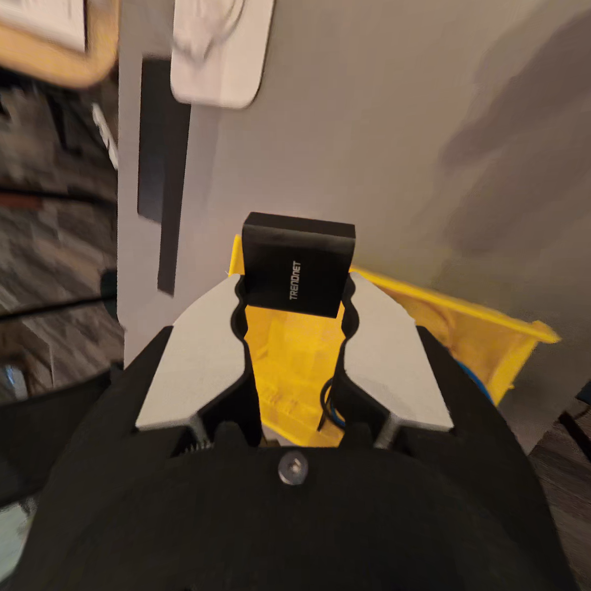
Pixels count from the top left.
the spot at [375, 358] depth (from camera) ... 7.7 cm.
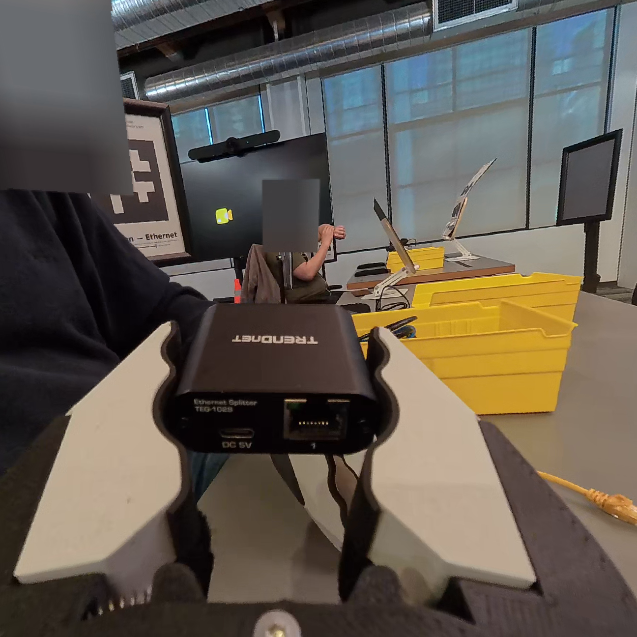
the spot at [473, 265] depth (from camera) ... 219.8 cm.
